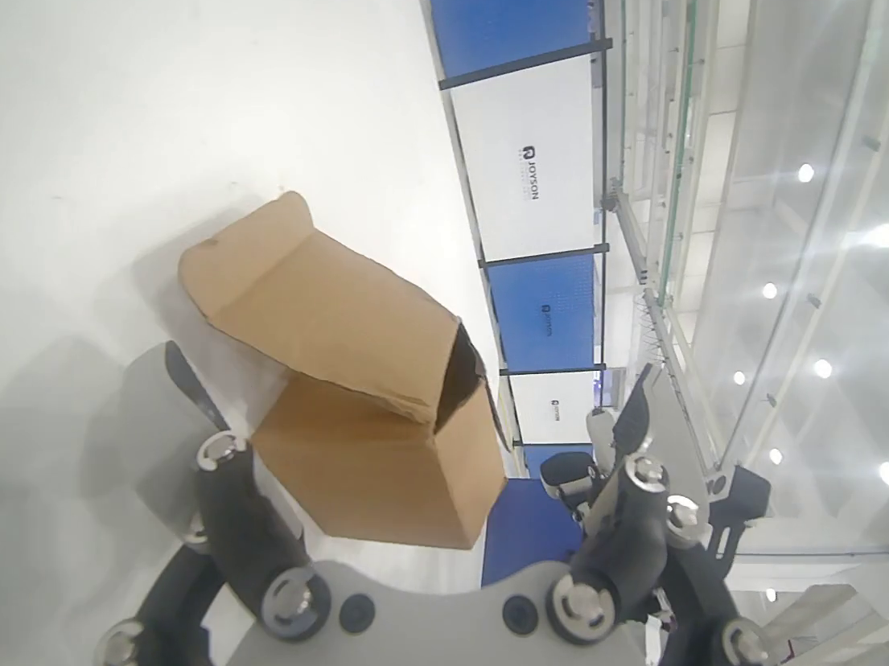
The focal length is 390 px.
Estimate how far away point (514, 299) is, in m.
3.569
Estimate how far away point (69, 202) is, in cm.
10.0
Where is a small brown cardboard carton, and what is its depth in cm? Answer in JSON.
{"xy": [380, 435], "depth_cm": 14.4}
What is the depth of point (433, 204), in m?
0.442
